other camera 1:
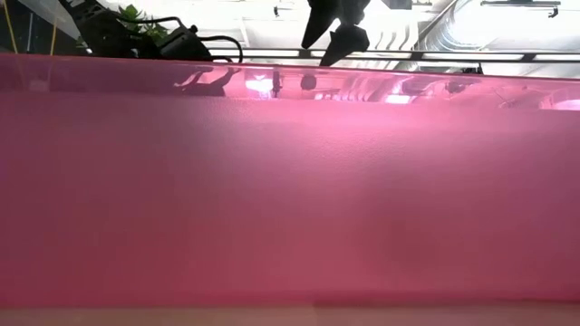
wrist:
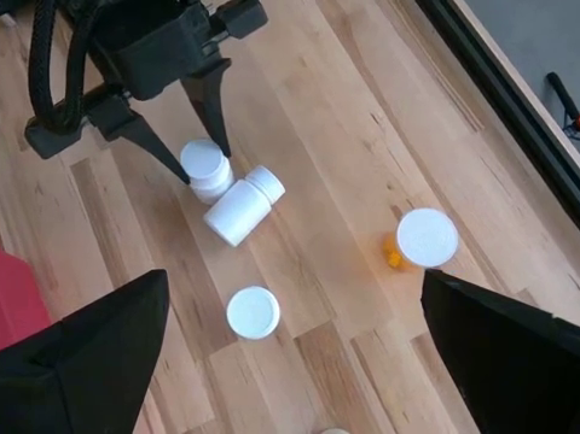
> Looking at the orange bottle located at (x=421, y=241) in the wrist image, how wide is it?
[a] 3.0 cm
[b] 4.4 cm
[b]
